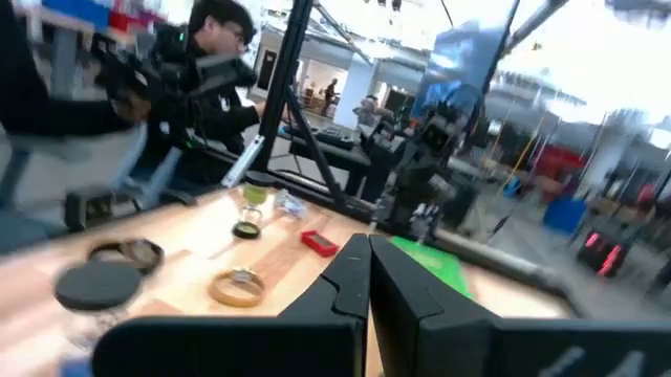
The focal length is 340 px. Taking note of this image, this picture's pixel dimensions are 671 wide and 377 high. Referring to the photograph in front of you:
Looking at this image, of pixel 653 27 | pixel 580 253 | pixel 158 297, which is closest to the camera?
pixel 158 297

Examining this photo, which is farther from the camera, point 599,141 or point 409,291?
point 599,141

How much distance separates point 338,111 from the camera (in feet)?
14.88

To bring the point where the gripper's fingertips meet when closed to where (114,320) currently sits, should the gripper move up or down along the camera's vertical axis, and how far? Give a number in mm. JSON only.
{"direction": "down", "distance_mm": 70}

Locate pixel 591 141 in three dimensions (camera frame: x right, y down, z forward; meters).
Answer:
(2.922, -0.556, 3.850)

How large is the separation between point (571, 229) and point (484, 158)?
4.392 ft

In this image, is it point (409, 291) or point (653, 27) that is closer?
point (409, 291)

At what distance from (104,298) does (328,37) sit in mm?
4606

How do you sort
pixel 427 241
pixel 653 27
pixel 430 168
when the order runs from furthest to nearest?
pixel 653 27, pixel 427 241, pixel 430 168

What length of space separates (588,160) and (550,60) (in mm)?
1233

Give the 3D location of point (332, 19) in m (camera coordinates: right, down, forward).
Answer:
(-0.037, -2.160, 4.276)

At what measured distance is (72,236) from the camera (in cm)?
40.3

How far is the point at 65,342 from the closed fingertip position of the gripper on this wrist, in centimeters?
30.3

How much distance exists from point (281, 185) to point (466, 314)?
78.3 centimetres

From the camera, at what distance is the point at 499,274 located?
73.2cm

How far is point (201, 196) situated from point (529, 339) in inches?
26.02

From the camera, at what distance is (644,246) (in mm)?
3763

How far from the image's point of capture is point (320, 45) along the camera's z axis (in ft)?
14.40

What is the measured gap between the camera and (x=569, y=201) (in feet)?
13.22

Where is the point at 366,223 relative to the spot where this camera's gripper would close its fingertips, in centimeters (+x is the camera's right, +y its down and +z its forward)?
(5.9, 5.7, 67.1)

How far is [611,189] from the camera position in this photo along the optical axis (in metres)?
3.85

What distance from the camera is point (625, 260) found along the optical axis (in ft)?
12.59

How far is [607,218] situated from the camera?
3.90 m

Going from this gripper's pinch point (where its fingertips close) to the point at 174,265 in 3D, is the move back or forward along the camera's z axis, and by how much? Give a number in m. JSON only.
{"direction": "forward", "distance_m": 0.306}

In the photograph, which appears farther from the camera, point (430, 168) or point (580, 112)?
point (580, 112)

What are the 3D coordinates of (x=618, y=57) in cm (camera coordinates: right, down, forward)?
(299.9, -142.0, 358.5)

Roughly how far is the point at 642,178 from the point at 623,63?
4.164 feet
